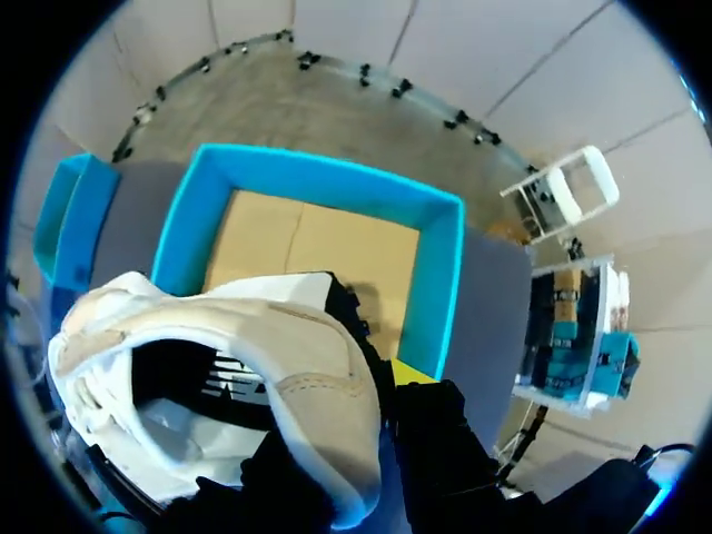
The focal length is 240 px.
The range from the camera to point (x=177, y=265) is twenty-four centimetres.
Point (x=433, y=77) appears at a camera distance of one hundred twenty-one centimetres.
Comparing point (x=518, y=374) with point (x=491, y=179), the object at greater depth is point (x=491, y=179).
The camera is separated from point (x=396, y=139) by one hundred thirty-four centimetres.
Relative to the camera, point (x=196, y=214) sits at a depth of twenty-six centimetres.
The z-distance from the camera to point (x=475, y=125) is one hundred forty-eight centimetres.
